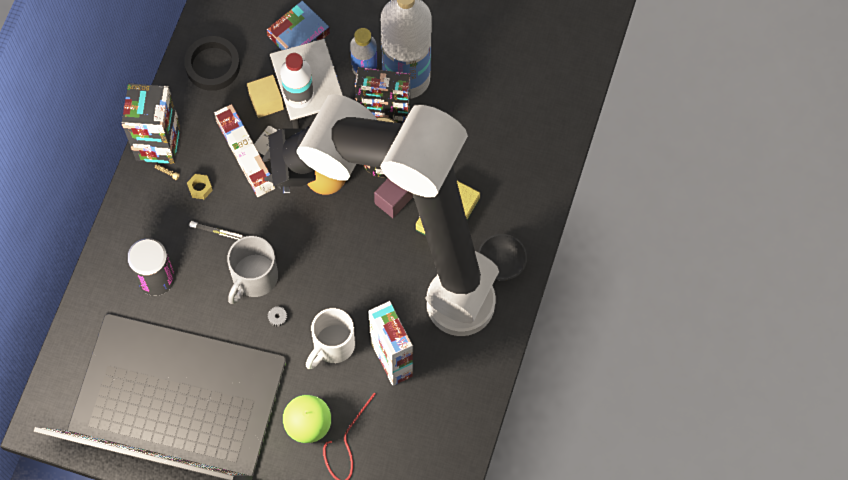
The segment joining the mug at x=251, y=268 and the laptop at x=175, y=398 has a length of 0.3 metres.
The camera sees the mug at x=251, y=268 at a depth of 3.1 metres.
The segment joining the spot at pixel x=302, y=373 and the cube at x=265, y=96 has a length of 0.5 metres.
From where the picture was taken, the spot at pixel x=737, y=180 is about 4.0 metres away.
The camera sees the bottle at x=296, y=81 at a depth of 3.0 metres.
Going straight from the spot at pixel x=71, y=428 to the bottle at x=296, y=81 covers 0.7 metres.
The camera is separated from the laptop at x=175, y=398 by 3.0 metres.
